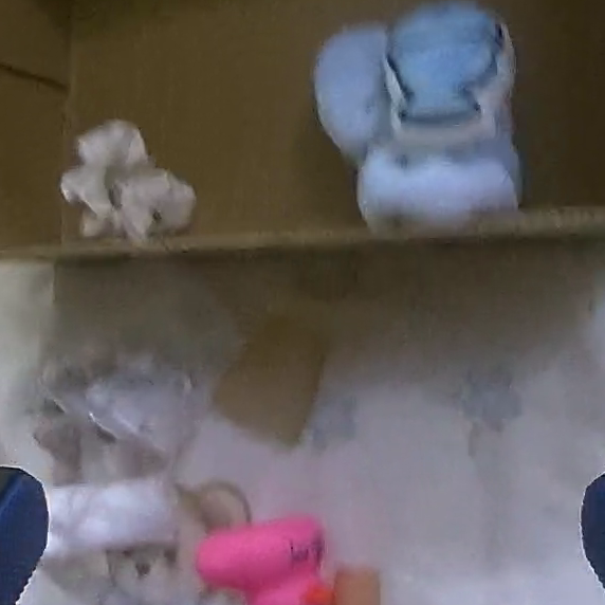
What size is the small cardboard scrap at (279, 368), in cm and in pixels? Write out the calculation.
Real size ≈ 4.8 cm
Endpoints: (248, 430), (303, 321)
Size in the image = √((303 - 248)² + (430 - 321)²) = 122 px
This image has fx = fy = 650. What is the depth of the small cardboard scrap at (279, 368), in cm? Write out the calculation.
Distance = focal length · real size / size in the image = 650 · 4.8 / 122 = 25.6 cm
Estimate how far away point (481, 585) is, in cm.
19.9
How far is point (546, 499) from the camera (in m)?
0.201
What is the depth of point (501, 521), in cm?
20.4
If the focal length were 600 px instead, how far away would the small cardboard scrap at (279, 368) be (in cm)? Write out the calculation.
Distance = focal length · real size / size in the image = 600 · 4.8 / 122 = 23.6 cm
